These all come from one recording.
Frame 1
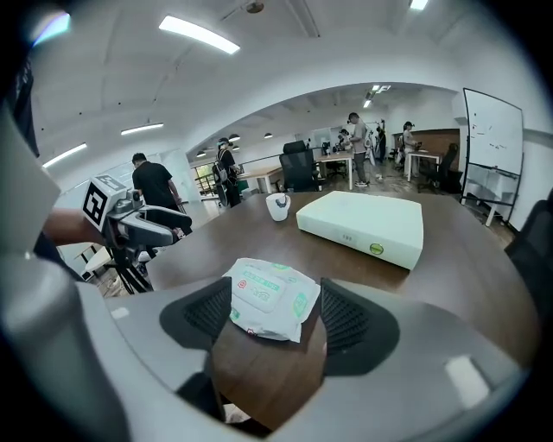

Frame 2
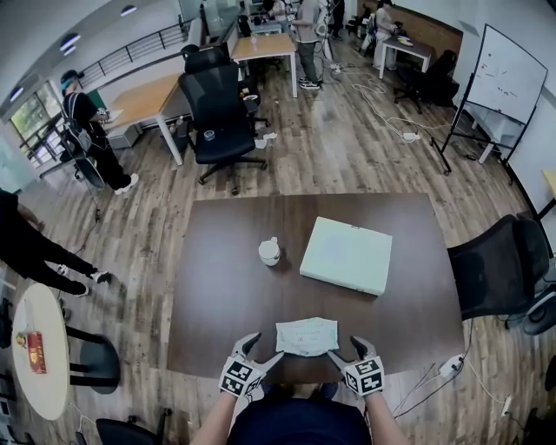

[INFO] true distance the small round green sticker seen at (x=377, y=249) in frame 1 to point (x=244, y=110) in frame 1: 13.1ft.
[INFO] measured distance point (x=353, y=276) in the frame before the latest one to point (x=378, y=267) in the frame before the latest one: 0.2ft.
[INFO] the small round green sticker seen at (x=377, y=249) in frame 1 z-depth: 0.8ft.
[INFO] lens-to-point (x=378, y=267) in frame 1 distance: 0.8ft.
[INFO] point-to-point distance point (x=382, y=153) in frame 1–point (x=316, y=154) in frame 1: 11.7ft.
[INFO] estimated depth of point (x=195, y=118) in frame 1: 11.7ft.
